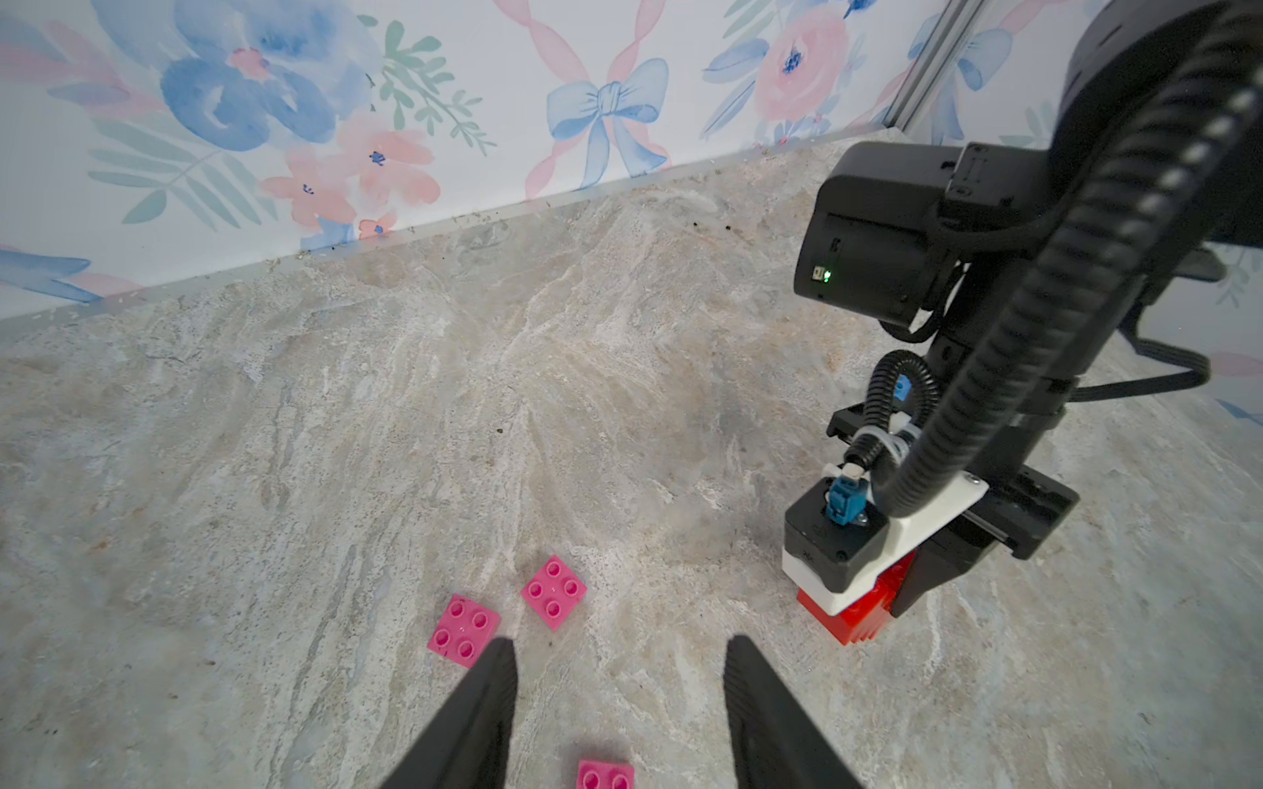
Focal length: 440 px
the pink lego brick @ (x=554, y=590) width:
31 millimetres
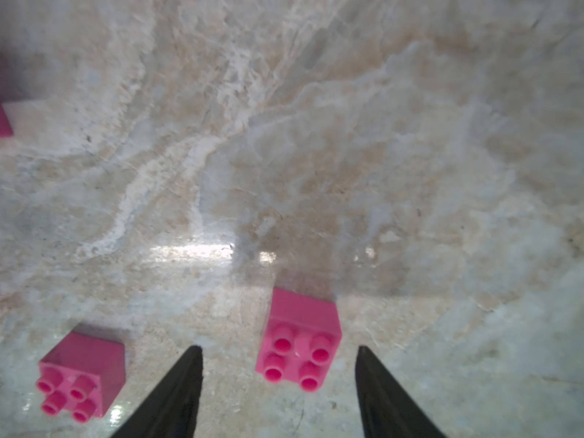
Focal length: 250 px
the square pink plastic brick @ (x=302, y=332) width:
30 millimetres
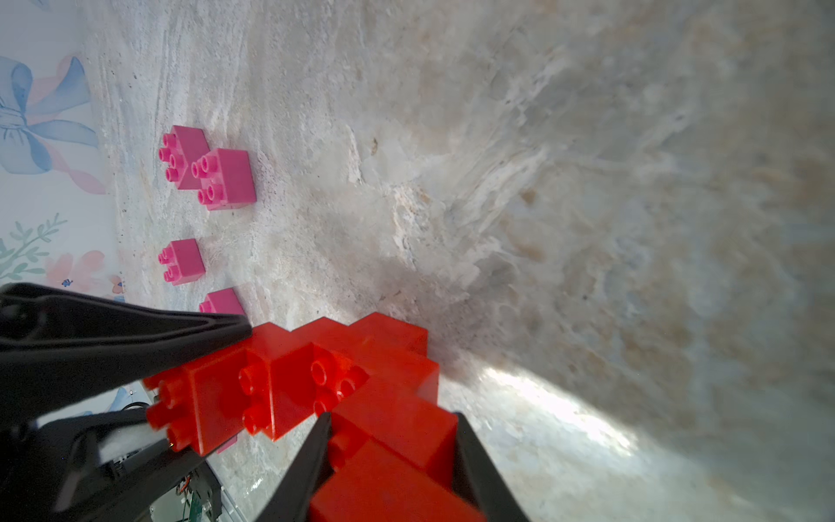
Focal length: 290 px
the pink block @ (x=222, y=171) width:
33 millimetres
